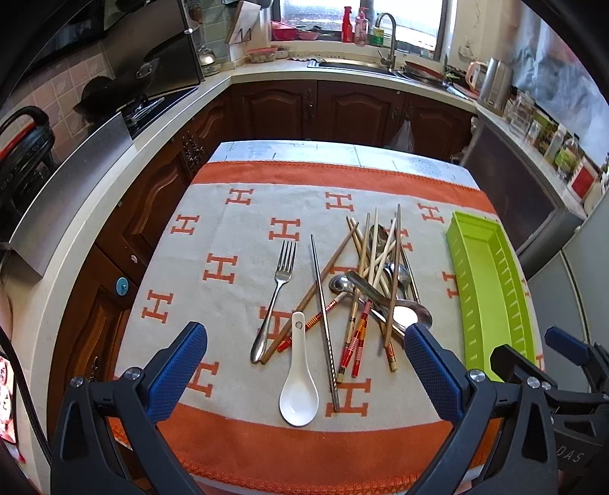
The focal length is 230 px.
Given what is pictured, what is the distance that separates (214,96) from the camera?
0.62 meters

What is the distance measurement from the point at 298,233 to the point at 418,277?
0.19 meters

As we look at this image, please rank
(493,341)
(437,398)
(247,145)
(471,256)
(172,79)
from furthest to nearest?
1. (172,79)
2. (247,145)
3. (471,256)
4. (493,341)
5. (437,398)

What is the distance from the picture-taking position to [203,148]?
2.181 ft

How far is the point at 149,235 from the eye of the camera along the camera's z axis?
18.08 inches

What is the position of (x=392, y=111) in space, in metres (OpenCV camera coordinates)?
(0.377, -0.621, 0.797)

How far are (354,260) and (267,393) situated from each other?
0.21m

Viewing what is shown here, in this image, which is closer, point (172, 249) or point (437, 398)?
point (437, 398)

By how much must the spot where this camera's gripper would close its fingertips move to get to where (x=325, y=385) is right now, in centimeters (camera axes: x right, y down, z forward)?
(2.5, 10.6, 10.1)

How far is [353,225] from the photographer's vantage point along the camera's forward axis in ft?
1.17

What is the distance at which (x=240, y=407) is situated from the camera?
0.21 metres

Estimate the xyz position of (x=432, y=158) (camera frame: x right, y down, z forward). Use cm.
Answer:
(63.7, -49.5, 95.1)

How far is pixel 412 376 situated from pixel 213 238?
340mm

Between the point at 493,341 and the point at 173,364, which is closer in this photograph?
the point at 173,364

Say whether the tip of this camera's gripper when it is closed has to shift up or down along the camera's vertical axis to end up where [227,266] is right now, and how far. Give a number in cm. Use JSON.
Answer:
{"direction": "up", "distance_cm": 2.3}

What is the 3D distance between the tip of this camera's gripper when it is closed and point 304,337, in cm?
11.9

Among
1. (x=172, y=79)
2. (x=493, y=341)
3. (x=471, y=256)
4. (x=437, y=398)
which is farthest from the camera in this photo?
(x=172, y=79)

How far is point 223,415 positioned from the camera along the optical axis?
0.21 meters

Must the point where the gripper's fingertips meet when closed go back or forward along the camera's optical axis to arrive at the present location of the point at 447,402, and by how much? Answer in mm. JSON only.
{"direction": "back", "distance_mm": 70}

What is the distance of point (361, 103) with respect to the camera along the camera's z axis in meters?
0.79

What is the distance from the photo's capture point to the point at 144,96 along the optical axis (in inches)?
19.89

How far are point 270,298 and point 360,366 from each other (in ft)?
0.46

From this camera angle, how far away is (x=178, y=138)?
503 millimetres

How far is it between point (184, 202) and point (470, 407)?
0.47 m

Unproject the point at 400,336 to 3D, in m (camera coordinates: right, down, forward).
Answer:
(0.117, 0.093, 0.254)

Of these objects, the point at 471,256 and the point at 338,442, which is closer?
the point at 338,442

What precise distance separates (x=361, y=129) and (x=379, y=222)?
0.74 m
